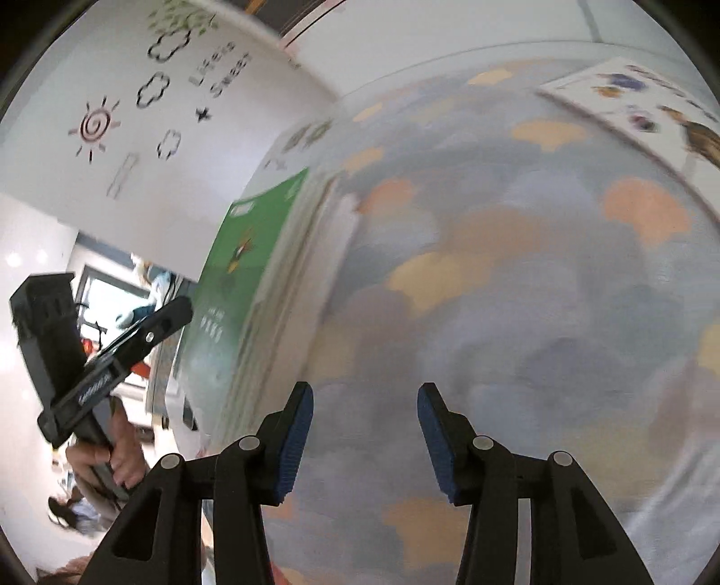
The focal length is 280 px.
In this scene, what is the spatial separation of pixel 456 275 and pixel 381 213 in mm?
91

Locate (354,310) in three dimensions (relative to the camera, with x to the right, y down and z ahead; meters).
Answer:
(-0.006, -0.006, 0.192)

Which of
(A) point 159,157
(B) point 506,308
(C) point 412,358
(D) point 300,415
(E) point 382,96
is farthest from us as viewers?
(A) point 159,157

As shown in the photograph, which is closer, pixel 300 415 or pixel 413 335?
pixel 300 415

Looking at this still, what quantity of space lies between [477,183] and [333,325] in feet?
0.47

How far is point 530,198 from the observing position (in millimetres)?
129

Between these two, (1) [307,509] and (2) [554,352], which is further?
(1) [307,509]

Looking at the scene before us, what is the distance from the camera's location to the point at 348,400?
17.1cm

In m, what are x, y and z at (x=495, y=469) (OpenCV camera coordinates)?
(0.037, 0.042, 0.064)

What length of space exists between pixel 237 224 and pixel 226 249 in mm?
28

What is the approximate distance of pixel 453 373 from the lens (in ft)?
0.44

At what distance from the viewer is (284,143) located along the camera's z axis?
537mm

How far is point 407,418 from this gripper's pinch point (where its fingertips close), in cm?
3.0

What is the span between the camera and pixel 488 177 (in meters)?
0.15

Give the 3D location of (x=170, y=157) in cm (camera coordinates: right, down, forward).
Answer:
(-101.0, -84.2, 99.8)

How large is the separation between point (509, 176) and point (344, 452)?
204mm

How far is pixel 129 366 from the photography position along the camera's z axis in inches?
4.85

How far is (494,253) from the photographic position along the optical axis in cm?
13.7

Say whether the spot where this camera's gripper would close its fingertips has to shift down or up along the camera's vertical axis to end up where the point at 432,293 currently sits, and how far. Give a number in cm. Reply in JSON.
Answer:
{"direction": "up", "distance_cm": 5.1}

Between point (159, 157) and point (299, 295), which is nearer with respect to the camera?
point (299, 295)

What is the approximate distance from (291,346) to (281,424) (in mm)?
119

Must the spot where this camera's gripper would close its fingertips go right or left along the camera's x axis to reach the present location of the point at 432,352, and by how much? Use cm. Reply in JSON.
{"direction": "right", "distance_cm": 3.5}

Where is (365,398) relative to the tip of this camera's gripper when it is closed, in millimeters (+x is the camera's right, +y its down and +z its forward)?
(0, 11, 34)

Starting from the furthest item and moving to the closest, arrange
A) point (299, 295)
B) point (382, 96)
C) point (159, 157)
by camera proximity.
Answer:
point (159, 157), point (382, 96), point (299, 295)

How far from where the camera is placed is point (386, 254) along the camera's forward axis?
0.19 m

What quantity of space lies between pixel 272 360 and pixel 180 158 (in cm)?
152.2

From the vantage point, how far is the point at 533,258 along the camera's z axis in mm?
122
